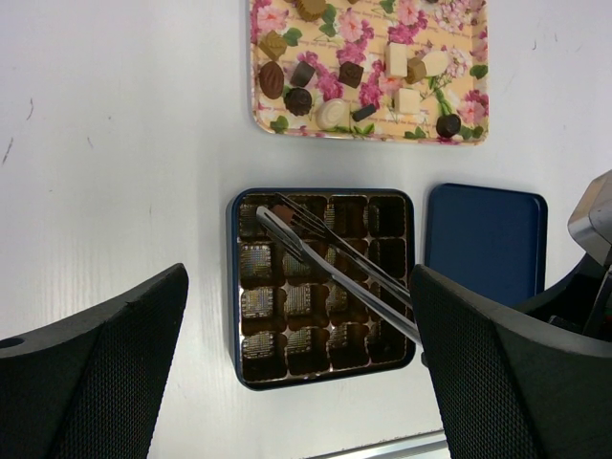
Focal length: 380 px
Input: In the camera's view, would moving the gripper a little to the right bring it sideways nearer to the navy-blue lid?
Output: Yes
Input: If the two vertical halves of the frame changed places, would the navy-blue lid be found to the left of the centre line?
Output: Yes
